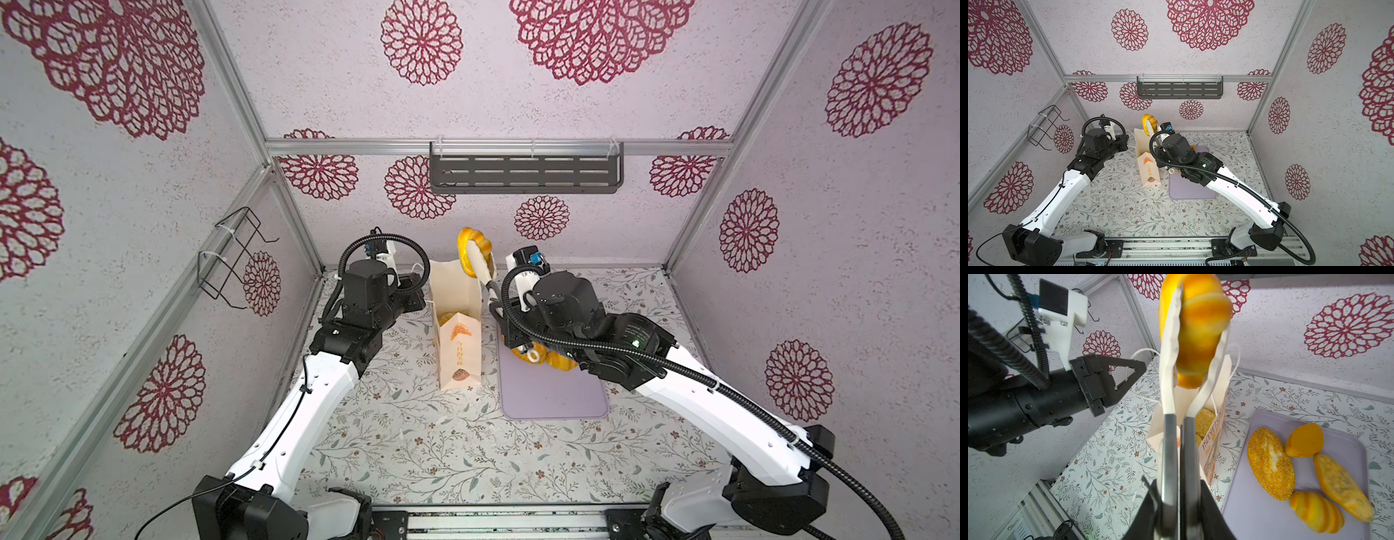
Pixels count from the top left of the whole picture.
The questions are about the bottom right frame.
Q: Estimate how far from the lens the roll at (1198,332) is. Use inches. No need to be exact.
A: Roughly 4 in.
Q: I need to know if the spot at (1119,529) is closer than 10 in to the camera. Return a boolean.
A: False
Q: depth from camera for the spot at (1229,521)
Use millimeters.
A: Roughly 368 mm.
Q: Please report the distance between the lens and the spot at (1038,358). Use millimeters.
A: Roughly 166 mm.
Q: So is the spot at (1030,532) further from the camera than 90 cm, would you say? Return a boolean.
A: False
